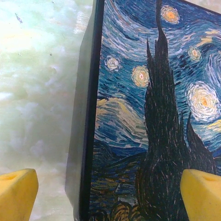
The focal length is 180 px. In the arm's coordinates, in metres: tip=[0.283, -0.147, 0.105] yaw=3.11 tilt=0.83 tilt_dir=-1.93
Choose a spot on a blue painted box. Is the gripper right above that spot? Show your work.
Blue painted box: pixel (167, 115)
Where the gripper would land: (104, 166)
Offset right in the image ≈ 0.043 m
Offset up in the image ≈ 0.033 m
Image right, in the arm's axes = (cos(yaw), sin(yaw)) = (cos(3.11), sin(3.11)) = (-1.000, 0.032)
Image up, in the arm's axes = (-sin(yaw), cos(yaw)) = (-0.032, -1.000)
Move = offset right × image right + offset up × image up = 0.043 × (-1.000, 0.032) + 0.033 × (-0.032, -1.000) = (-0.044, -0.032) m
New position = tip + move = (0.283, -0.147) + (-0.044, -0.032) = (0.239, -0.179) m
Distance to move = √((-0.044)² + (-0.032)²) = 0.054 m
Lined up (within 0.02 m)? 0.054 ≥ 0.02, so no
